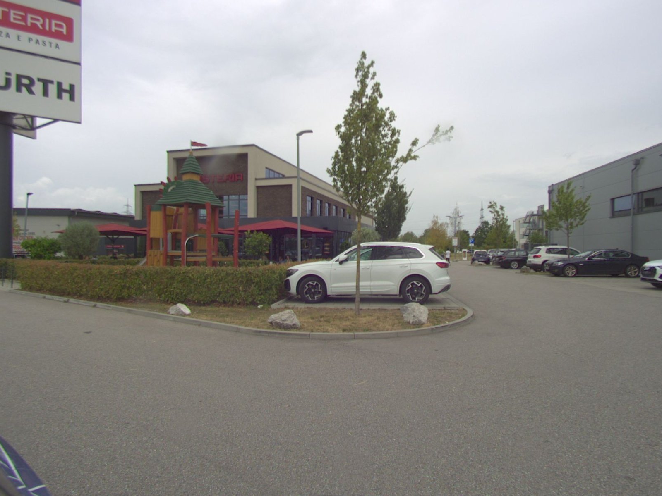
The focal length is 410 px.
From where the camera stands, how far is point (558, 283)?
1776 centimetres

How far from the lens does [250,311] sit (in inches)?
419

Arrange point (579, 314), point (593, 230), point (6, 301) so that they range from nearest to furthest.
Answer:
point (579, 314), point (6, 301), point (593, 230)

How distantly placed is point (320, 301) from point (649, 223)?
67.5 feet

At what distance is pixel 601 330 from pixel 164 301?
10.4 m

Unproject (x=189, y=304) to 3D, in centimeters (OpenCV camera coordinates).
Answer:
(-392, 150, 1144)

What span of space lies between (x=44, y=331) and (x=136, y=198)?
97.9 feet

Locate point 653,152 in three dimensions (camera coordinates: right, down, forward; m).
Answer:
(17.07, -4.93, 21.88)

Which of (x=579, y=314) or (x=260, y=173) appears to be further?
(x=260, y=173)

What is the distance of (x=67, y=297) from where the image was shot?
13448 millimetres

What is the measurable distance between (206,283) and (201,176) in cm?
604

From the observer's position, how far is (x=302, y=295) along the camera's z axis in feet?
38.1

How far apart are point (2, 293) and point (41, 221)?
31.5 metres

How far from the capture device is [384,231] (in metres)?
26.2

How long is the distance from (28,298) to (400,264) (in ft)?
42.3

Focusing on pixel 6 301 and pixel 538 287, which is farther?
pixel 538 287

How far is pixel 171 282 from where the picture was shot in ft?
37.5

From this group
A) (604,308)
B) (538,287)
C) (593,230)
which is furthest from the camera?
(593,230)

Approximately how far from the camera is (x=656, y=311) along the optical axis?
31.1 feet

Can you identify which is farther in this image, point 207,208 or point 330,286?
point 207,208

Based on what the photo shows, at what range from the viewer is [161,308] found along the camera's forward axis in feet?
35.3

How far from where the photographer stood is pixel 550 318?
29.0ft

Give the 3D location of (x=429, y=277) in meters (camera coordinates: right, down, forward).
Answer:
(2.65, 0.78, 11.07)
